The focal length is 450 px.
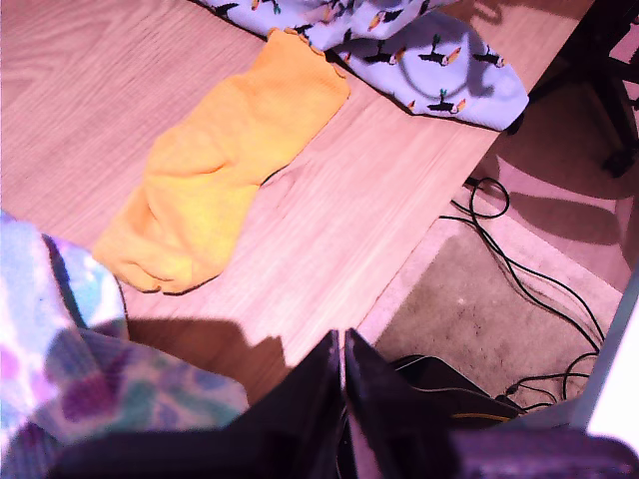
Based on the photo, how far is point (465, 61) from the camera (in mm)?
353

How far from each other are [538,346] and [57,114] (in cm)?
115.2

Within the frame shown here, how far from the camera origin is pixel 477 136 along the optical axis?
35.5 cm

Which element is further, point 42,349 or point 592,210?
point 592,210

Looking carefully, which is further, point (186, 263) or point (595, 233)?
point (595, 233)

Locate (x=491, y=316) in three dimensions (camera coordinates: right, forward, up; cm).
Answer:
(41.7, 114.3, -18.1)

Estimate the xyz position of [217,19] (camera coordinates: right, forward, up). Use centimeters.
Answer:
(-8.5, 35.4, 17.6)

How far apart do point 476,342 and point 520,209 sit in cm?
45.5

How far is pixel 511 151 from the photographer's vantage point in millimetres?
1414

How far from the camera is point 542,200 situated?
1.358 metres

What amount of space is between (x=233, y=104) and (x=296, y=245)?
11.0 centimetres

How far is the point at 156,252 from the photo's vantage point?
0.244 m

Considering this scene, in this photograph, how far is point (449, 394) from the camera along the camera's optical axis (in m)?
0.887

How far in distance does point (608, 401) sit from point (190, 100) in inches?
12.86

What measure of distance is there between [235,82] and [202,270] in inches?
5.75

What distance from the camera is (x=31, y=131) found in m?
0.283

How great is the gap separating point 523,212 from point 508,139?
0.262 m

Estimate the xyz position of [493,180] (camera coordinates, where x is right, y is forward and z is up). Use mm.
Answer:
(494, 1338, 192)

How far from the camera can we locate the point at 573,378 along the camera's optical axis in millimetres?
1124

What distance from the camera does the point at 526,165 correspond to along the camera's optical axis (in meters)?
1.402

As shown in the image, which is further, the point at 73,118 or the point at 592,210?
the point at 592,210

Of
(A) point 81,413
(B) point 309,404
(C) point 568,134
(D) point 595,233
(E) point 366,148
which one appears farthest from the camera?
(C) point 568,134

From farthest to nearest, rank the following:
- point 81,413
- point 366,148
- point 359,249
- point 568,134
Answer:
point 568,134
point 366,148
point 359,249
point 81,413
